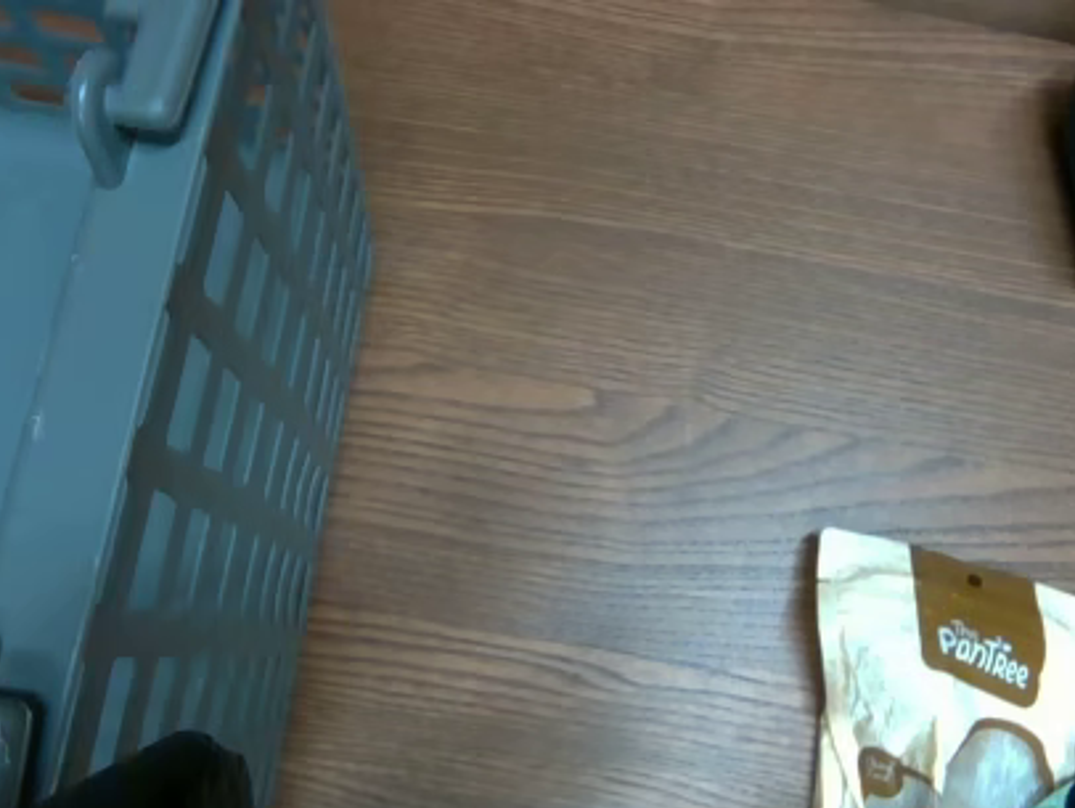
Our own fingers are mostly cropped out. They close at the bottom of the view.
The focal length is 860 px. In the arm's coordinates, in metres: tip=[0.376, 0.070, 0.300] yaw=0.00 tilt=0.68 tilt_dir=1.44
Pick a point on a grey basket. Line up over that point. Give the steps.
Grey basket: pixel (83, 255)
Where the gripper would land: (578, 699)
Error right in the image ≈ -0.100 m
Error up in the image ≈ 0.087 m
Image right, in the arm's axes = (cos(yaw), sin(yaw)) = (cos(0.00), sin(0.00)) = (1.000, 0.000)
Image up, in the arm's axes = (-sin(yaw), cos(yaw)) = (0.000, 1.000)
Move = error right × image right + error up × image up = -0.100 × (1.000, 0.000) + 0.087 × (0.000, 1.000) = (-0.100, 0.087) m
Goal = tip + move = (0.376, 0.070) + (-0.100, 0.087) = (0.276, 0.157) m
Length of the move = √((-0.100)² + 0.087²) = 0.133 m
Lined up before the move (within 0.02 m)? 0.133 ≥ 0.02, so no
